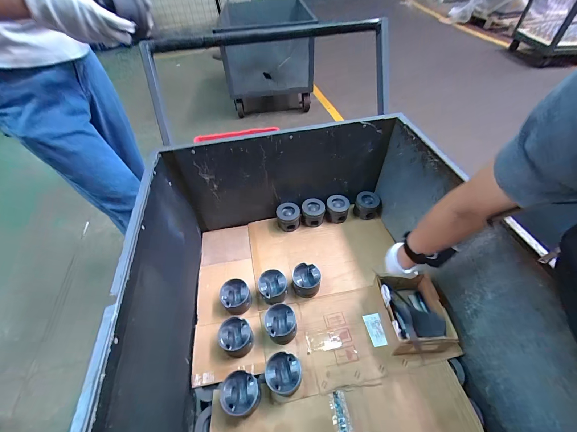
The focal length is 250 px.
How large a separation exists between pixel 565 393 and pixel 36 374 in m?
1.573

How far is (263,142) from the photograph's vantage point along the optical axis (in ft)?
2.498

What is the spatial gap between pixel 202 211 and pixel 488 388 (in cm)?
95.4

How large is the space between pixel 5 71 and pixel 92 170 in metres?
0.240

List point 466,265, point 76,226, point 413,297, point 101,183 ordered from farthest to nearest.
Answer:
1. point 76,226
2. point 413,297
3. point 101,183
4. point 466,265

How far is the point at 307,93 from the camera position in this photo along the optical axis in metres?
2.096

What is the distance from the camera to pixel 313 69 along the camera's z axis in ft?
6.844

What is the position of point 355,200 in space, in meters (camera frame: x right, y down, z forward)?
(0.271, -0.063, 1.006)

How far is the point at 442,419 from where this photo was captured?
57.8 cm

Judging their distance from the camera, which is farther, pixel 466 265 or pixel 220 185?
pixel 220 185

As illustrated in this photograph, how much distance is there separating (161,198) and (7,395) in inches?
37.36

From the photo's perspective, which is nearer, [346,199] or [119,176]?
[119,176]

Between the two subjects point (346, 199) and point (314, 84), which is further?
point (314, 84)

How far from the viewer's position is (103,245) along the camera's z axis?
4.209 ft

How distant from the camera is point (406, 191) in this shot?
0.804 metres

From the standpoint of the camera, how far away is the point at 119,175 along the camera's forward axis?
2.338 ft

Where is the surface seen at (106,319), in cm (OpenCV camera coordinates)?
(-29.9, 17.1, 41.1)

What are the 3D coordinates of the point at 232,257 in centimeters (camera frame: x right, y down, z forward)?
(-20.1, 14.9, 90.3)

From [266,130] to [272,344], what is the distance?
134.7cm

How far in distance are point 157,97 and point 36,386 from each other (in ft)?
3.792

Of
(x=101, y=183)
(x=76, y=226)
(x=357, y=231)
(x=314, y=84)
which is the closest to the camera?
(x=101, y=183)

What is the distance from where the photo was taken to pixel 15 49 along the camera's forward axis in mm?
501

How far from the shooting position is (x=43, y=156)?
60.6cm
